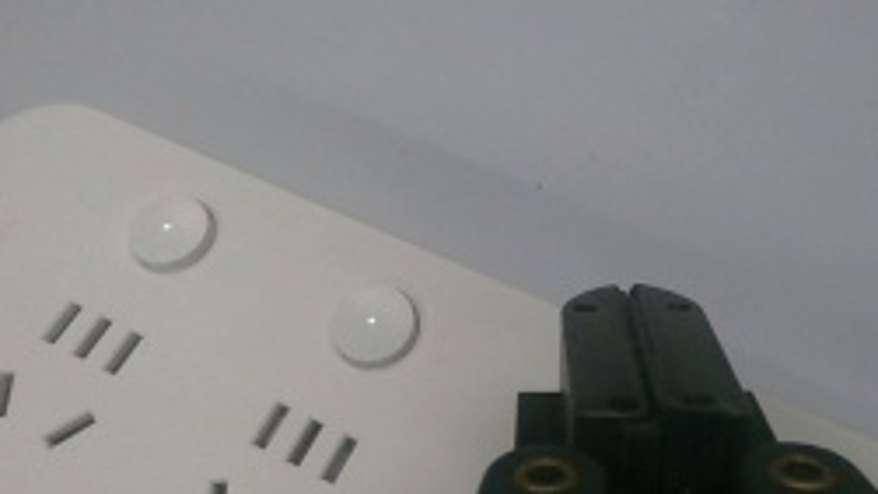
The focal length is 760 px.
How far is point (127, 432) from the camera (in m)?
0.120
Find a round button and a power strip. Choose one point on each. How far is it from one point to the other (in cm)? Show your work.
Round button: pixel (376, 324), depth ≈ 12.7 cm
Power strip: pixel (190, 366), depth ≈ 12.5 cm
Difference in the image plane ≈ 3.1 cm
Depth difference = 12.7 - 12.5 = 0.2 cm
Distance = √(difference in the image plane² + depth difference²) = √(3.1² + 0.2²) = 3.1 cm
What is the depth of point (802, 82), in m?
0.189
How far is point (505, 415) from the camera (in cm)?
12.2
